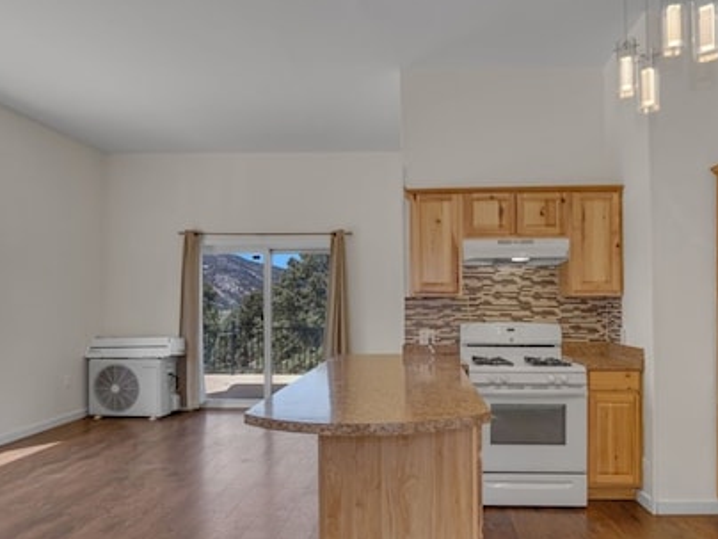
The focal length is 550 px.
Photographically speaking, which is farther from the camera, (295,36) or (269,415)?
(295,36)

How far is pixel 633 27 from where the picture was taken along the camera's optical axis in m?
3.54

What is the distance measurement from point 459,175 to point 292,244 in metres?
2.86

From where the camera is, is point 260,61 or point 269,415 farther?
point 260,61

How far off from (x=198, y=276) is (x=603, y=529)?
511cm

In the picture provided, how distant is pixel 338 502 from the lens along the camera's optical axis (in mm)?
1989

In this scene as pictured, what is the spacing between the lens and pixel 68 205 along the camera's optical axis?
6.25m

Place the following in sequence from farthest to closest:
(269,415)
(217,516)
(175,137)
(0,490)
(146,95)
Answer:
(175,137) → (146,95) → (0,490) → (217,516) → (269,415)

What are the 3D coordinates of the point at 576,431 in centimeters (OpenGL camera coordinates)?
(139, -103, -330)

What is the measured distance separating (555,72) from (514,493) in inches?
124

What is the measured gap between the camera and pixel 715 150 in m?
3.25

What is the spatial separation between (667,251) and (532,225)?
94 cm

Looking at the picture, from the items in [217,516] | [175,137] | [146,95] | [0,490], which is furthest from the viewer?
[175,137]

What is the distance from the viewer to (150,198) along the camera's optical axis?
685 centimetres

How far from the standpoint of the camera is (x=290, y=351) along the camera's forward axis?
6.61 m

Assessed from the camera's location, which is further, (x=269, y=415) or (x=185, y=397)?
(x=185, y=397)

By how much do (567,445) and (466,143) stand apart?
2.37m

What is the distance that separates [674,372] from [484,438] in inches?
49.5

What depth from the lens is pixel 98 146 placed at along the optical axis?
666 centimetres

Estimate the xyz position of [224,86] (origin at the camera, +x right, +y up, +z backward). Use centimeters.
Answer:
(-108, 149, -471)

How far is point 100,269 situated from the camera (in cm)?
679

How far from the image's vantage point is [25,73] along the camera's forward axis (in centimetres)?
458

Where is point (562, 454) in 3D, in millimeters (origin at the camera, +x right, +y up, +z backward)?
(1293, -1171, -3292)
